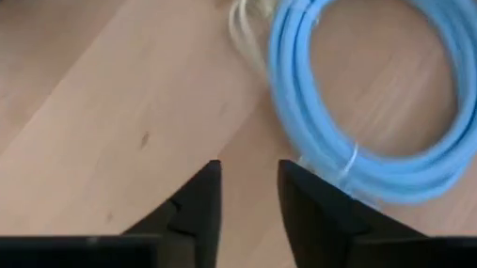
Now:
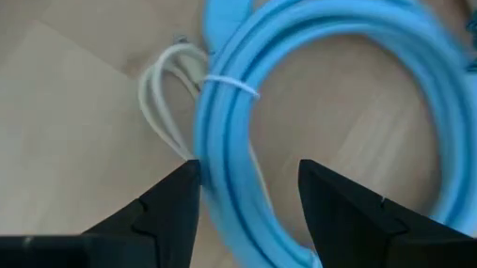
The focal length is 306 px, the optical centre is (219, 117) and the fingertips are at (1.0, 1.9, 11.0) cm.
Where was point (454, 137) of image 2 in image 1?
[468, 75]
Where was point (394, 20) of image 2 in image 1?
out of view
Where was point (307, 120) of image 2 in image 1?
[349, 57]
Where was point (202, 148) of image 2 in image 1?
[276, 56]
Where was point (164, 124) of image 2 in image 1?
[246, 41]
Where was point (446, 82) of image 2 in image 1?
[462, 27]
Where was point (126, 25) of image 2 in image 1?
out of view
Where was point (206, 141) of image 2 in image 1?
[279, 51]
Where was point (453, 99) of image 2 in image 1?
[468, 43]
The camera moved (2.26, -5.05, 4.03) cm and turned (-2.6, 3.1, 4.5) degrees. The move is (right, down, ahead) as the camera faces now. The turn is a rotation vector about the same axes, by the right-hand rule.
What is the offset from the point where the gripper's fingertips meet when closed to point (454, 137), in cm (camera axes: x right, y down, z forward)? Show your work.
Same point in image 1: (468, 75)
Lens distortion: small
With the camera's turn undone = (468, 75) rotated by (2.6, -3.1, -4.5) degrees = (439, 45)
Shift in y = 45 - 137 = -92 px
Pixels from centre = 45 - 117 = -72 px
Depth = (focal length * move down - pixels from centre * move ahead) / shift = (306 * (-5.05) - (-72) * 4.03) / (-92) = (-1545.3 - (-290.16)) / (-92) = -1255.14 / (-92) = 13.6 cm
Right of the camera ≈ 10.6 cm
Down from the camera ≈ 0.9 cm
From the fingertips = (right, down, depth) - fingertips = (10.6, 0.9, 13.6) - (1.0, 1.9, 11.0) = (9.6, -1.0, 2.6) cm
If I closed now, would that point be between the fingertips? no
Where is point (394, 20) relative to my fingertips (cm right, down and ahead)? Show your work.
Same point in image 1: out of view, so can't triangulate
Depth ≈ 12.3 cm
Right of the camera = (x - centre x) * depth / focal length = (394 - 219) * 12.3 / 306 = 7.0 cm
Down from the camera = (y - centre y) * depth / focal length = (20 - 117) * 12.3 / 306 = -3.9 cm
From the fingertips = (right, down, depth) - fingertips = (7.0, -3.9, 12.3) - (1.0, 1.9, 11.0) = (6.0, -5.8, 1.3) cm
If I closed now, would that point be between the fingertips? no
